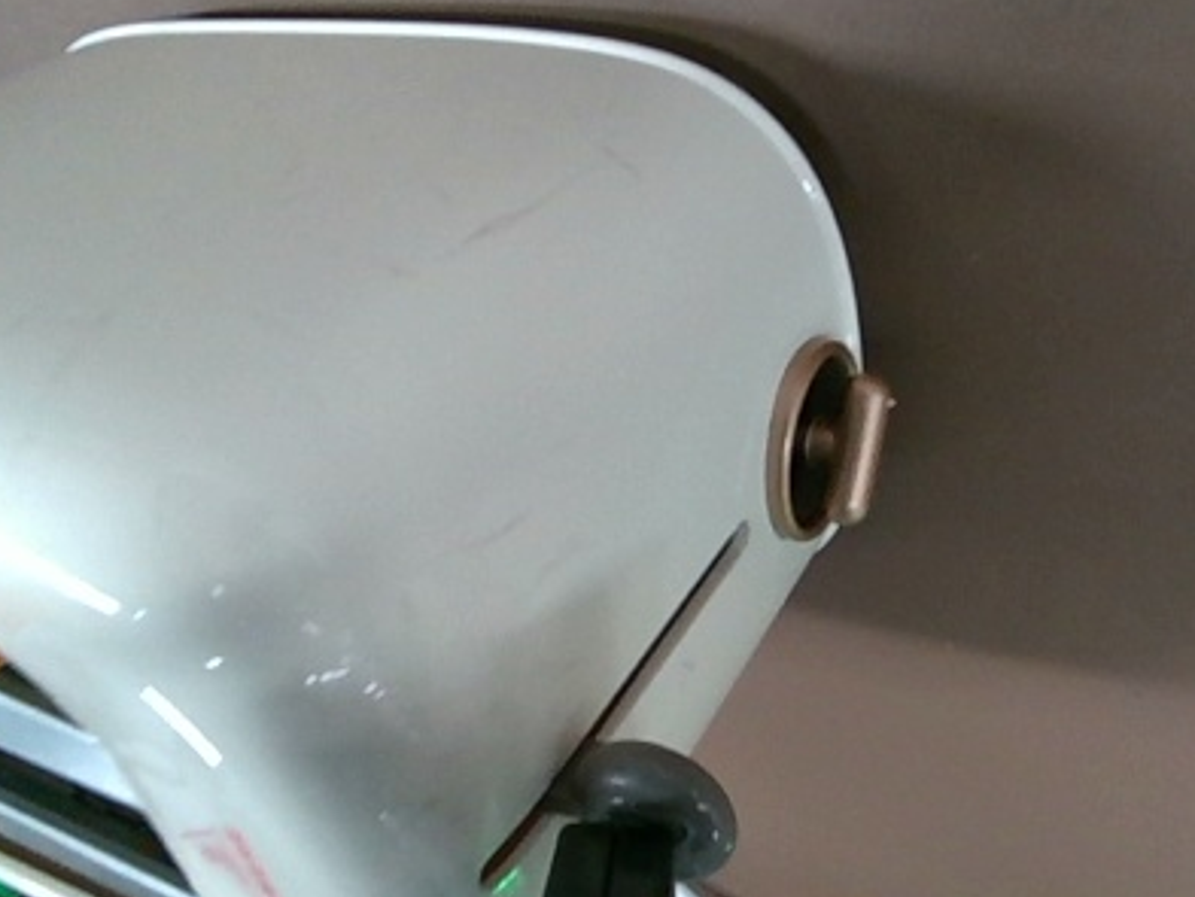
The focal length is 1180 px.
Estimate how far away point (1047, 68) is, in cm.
21.0
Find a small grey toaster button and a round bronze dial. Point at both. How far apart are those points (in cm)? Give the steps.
Small grey toaster button: pixel (658, 798), depth ≈ 15.4 cm
Round bronze dial: pixel (825, 439), depth ≈ 22.6 cm
Offset across the image ≈ 5.7 cm
Depth offset = 22.6 − 15.4 = 7.2 cm
Distance = √(offset across the image² + depth offset²) = √(5.7² + 7.2²) = 9.2 cm
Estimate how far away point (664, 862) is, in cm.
14.0
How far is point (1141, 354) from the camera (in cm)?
23.4
